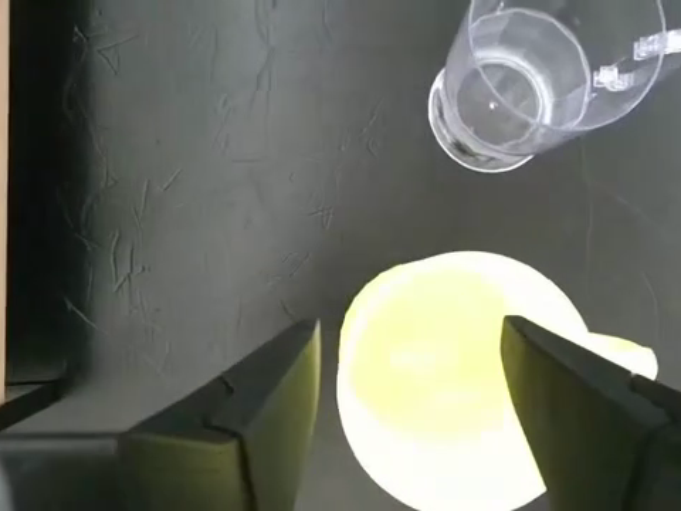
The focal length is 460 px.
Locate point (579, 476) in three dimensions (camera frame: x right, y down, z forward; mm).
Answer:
(39, 36, 71)

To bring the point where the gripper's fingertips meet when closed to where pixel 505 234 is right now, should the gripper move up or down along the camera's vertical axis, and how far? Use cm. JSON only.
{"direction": "up", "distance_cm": 3.1}

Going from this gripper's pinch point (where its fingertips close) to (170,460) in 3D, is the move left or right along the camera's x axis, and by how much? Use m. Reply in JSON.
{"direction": "left", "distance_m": 0.033}

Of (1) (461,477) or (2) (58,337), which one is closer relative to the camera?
(1) (461,477)

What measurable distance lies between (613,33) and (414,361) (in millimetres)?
160

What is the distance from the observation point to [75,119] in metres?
0.23

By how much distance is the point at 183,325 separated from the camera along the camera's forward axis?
22.9 centimetres

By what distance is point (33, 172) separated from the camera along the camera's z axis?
232 millimetres

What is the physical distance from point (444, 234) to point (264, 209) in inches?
3.65

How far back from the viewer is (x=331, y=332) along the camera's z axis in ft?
0.76

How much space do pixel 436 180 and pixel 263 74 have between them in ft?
0.34

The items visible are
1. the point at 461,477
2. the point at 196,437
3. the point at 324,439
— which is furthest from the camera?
the point at 324,439

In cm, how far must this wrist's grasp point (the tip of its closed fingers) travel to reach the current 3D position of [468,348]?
4.3

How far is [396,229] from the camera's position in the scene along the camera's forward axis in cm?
23.5

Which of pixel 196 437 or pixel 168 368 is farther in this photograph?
pixel 168 368

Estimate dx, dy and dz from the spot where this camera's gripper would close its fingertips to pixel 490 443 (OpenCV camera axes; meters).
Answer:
(0.029, 0.039, 0.032)

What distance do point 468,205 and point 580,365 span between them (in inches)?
6.69

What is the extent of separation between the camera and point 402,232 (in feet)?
0.77

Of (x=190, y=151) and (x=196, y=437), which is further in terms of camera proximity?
(x=190, y=151)

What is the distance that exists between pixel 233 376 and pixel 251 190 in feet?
0.56

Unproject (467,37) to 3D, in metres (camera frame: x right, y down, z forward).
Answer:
(0.051, -0.088, 0.182)

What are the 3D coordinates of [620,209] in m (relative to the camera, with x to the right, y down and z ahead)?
(0.151, -0.025, 0.237)

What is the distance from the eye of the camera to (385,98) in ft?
0.79

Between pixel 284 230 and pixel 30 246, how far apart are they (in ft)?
0.40

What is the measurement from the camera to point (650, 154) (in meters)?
0.24

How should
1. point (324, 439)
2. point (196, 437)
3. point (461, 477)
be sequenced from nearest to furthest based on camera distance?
point (196, 437)
point (461, 477)
point (324, 439)

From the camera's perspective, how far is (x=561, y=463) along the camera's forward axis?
0.250ft
